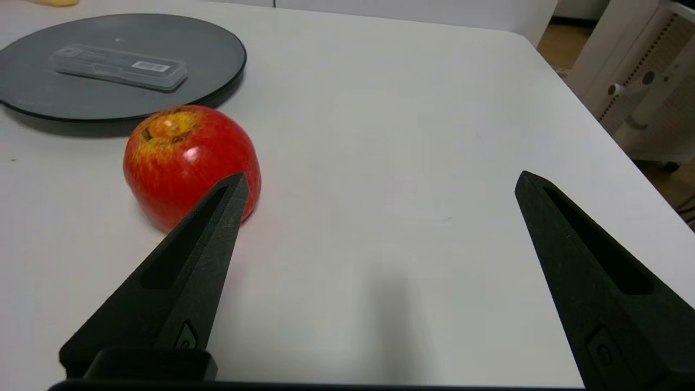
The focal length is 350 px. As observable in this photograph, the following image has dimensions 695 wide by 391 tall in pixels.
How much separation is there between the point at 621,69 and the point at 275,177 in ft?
6.131

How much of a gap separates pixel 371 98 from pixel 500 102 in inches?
6.12

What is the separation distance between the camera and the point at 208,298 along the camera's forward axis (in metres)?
0.093

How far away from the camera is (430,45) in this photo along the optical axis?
1.708ft

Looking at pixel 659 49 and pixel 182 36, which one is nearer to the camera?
pixel 182 36

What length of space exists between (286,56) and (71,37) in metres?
0.235

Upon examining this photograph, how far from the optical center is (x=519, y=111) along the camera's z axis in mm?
403

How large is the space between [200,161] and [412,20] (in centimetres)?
50.8

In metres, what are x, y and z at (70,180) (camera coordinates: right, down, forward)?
(-0.209, -0.015, 0.262)

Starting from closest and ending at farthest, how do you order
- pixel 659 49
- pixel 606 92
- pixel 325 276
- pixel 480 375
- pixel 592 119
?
pixel 480 375, pixel 325 276, pixel 592 119, pixel 659 49, pixel 606 92

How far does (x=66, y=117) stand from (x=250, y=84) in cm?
16.6

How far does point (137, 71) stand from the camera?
0.343 meters

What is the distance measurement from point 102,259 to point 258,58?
0.302m

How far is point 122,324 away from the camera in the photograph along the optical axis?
0.068m

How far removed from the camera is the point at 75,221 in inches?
9.28

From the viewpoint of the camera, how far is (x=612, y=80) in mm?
1594

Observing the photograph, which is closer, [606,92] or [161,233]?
[161,233]

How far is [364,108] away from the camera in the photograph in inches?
14.46

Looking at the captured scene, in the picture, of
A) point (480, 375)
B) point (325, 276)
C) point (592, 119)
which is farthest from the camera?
point (592, 119)

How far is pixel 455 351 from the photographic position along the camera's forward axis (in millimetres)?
194

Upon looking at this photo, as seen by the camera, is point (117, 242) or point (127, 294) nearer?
point (127, 294)

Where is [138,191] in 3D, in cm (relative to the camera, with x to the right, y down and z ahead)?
(-12.3, -0.5, 20.4)

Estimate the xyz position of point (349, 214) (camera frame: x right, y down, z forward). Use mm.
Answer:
(0, 10, 260)
